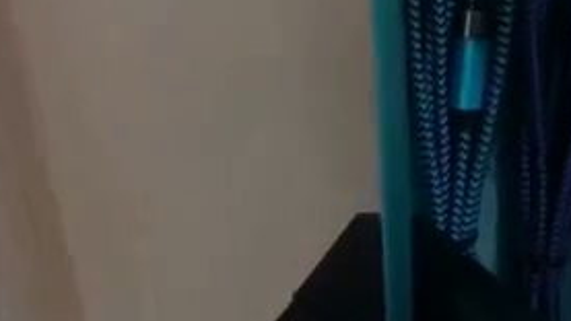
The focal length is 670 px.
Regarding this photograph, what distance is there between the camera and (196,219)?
0.195 m

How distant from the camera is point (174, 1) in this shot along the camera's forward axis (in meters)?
0.180

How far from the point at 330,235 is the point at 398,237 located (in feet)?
0.335

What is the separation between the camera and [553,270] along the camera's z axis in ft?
0.491

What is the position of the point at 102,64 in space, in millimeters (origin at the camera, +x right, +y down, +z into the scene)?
(-50, -26, 187)

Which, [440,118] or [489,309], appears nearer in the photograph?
[489,309]

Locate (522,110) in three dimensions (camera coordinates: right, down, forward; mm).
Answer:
(53, -11, 146)

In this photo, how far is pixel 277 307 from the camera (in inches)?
7.83

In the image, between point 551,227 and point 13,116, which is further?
point 13,116

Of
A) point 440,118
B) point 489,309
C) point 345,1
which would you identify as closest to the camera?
point 489,309

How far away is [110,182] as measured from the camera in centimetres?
19.5

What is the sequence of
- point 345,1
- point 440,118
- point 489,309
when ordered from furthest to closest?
1. point 345,1
2. point 440,118
3. point 489,309

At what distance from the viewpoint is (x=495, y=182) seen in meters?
0.149

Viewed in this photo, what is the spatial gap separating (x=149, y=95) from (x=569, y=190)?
0.112 meters

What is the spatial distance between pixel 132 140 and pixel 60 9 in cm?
4.0

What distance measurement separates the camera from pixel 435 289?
3.09 inches

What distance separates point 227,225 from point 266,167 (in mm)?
21

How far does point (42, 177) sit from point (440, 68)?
0.392 ft

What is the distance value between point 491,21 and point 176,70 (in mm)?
87

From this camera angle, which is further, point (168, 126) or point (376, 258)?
point (168, 126)

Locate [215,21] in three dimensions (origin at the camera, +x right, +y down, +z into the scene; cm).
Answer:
(-1.8, -3.7, 18.0)

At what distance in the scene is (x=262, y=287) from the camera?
0.650ft

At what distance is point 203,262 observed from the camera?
0.198m
